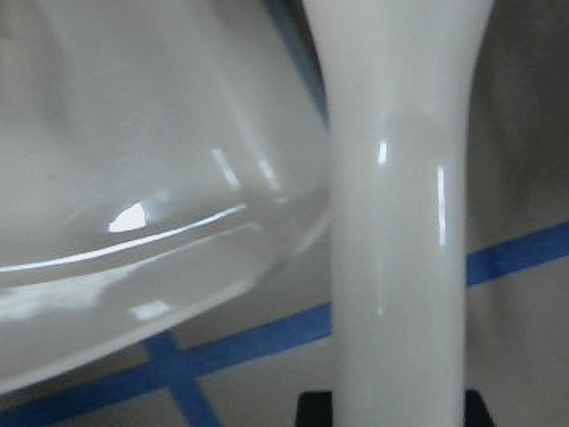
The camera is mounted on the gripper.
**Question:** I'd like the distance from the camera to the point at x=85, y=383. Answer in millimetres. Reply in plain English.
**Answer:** The estimated depth of the point at x=85, y=383 from the camera is 231 millimetres.

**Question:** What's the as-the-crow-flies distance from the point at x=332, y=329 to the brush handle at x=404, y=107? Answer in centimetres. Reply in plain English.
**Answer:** From the point at x=332, y=329 to the brush handle at x=404, y=107 it is 4.1 centimetres.

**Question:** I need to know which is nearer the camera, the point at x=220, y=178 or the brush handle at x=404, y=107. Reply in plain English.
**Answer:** Comparing the point at x=220, y=178 with the brush handle at x=404, y=107, the nearer to the camera is the brush handle at x=404, y=107.

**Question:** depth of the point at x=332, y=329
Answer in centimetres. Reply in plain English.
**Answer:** The camera sees the point at x=332, y=329 at a depth of 12.8 centimetres.

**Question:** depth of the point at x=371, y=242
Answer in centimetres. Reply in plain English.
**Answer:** Seen from the camera, the point at x=371, y=242 lies at a depth of 11.7 centimetres.

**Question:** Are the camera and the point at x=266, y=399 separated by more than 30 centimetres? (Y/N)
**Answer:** N

